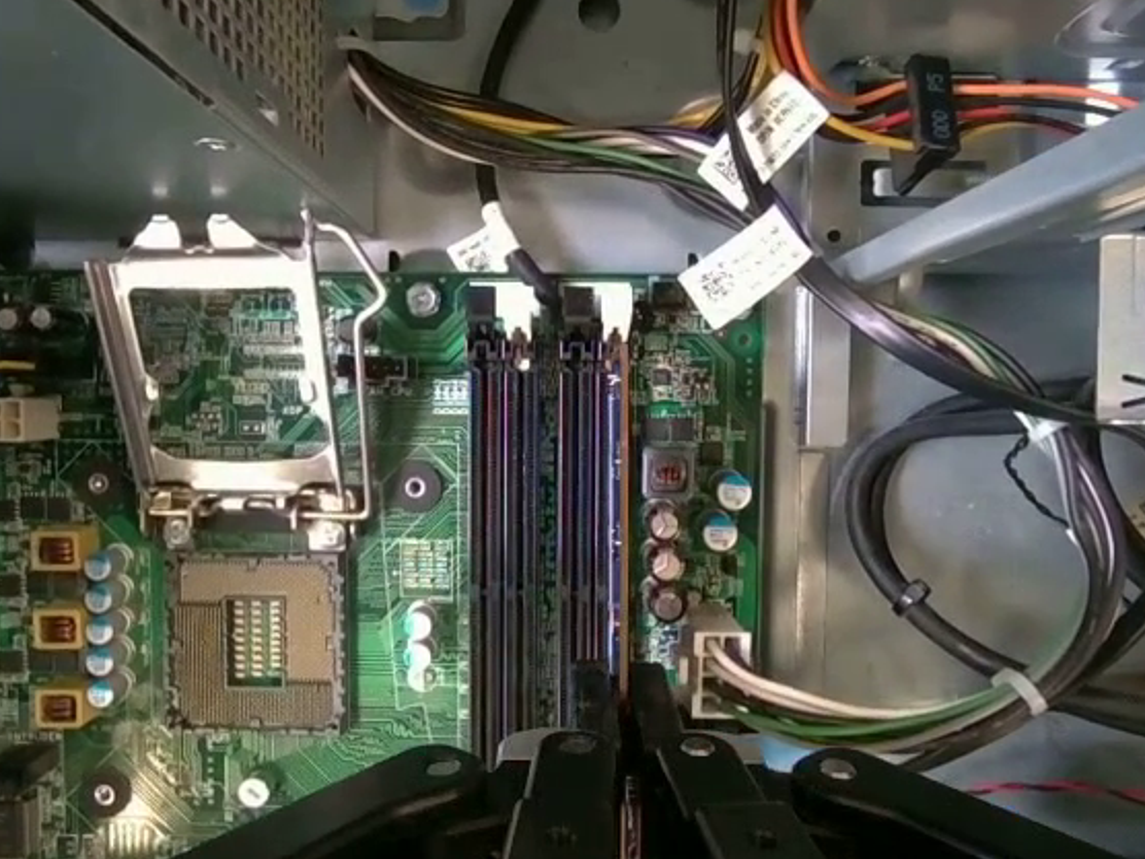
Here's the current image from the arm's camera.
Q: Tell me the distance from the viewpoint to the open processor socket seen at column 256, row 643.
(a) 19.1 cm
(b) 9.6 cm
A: (a)
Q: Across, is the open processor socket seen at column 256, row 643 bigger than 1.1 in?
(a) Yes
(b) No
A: (a)
